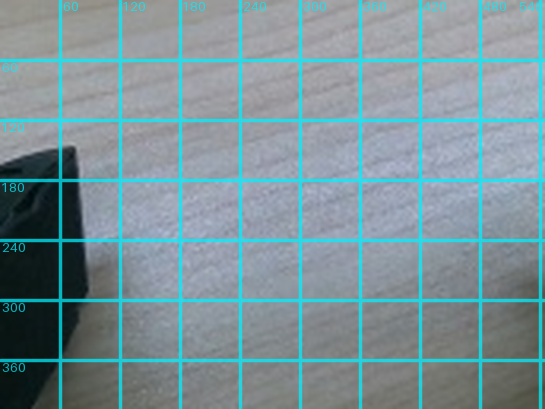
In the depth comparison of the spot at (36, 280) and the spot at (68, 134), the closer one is the spot at (36, 280).
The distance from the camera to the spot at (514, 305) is 10.5 centimetres.
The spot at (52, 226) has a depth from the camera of 7.9 centimetres.
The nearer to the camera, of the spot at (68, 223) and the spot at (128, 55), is the spot at (68, 223).
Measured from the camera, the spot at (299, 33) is 12.6 centimetres away.
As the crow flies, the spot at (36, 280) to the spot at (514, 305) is 6.9 centimetres.
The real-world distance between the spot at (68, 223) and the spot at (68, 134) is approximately 3.7 centimetres.
